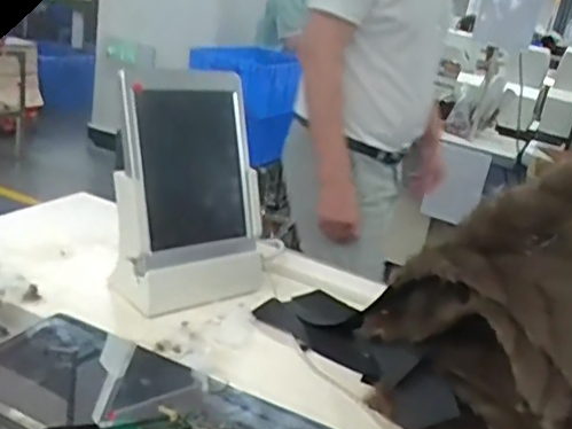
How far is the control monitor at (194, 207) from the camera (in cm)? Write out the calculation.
Endpoints: (184, 70), (182, 310)
True size ≈ 26.1 cm
Apparent size = √((184 − 182)² + (310 − 70)²) = 240 px
Focal length ≈ 650 px
Distance from the camera = focal length × true size ÷ apparent size = 650 × 26.1 ÷ 240 = 70.7 cm
